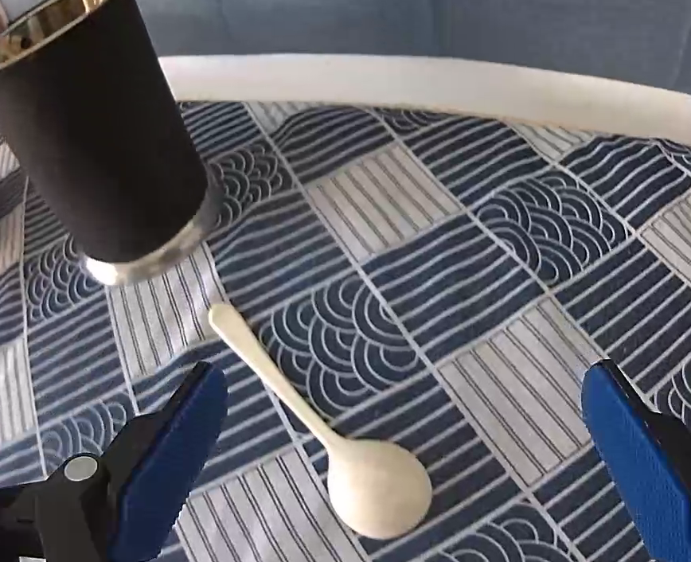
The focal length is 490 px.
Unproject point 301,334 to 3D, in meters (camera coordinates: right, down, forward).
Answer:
(-0.023, 0.028, 0.258)

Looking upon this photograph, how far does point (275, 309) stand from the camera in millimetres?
270

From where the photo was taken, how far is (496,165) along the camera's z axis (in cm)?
30.1

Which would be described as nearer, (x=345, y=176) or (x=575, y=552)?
(x=575, y=552)

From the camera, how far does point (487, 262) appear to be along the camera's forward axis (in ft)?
0.86

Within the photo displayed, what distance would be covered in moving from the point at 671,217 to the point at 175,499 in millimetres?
295

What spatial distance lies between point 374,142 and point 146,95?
159 millimetres

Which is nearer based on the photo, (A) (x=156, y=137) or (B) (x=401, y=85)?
(A) (x=156, y=137)

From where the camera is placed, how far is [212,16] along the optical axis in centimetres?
40.4

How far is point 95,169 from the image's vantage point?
23.7cm

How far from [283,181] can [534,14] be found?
0.22 m

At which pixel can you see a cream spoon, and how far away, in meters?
(353, 446), 0.206 meters

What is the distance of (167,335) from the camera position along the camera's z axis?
27.1cm

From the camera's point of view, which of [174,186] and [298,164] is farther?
[298,164]

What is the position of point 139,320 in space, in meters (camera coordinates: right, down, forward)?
(-0.126, 0.026, 0.280)

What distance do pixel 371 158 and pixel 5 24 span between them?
0.59 m

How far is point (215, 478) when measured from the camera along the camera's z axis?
0.22 metres

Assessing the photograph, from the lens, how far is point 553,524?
0.18m
